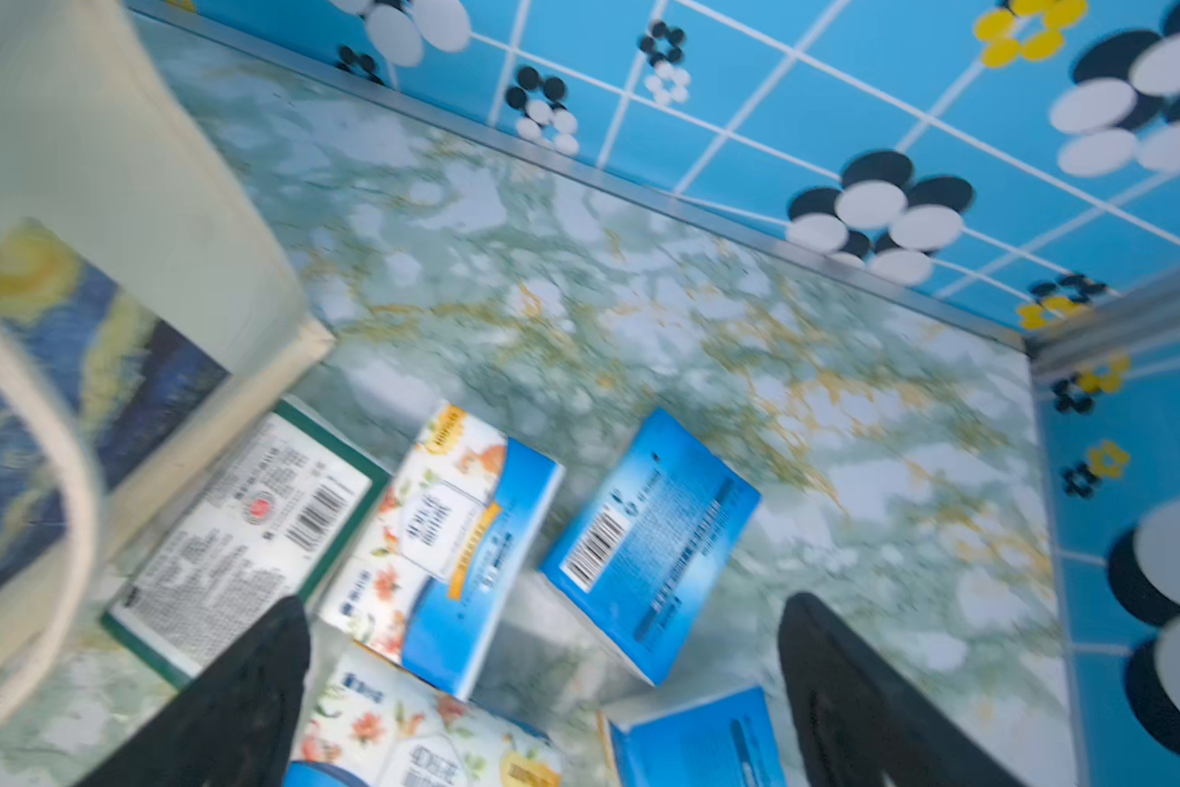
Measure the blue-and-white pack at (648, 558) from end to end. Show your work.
Physical span ~ 13.0 cm
Edges: (598, 628), (720, 460)
Span in the image = sqrt((720 - 598)**2 + (628 - 460)**2) = 208 px
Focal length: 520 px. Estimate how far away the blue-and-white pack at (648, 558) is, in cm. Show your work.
Depth = focal length * physical span / span in the image = 520 * 13.0 / 208 = 32.5 cm
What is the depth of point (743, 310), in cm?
49.9
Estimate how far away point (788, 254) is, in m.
0.543
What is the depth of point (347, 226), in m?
0.457
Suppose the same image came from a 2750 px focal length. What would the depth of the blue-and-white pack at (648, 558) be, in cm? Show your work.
Depth = focal length * physical span / span in the image = 2750 * 13.0 / 208 = 171.9 cm
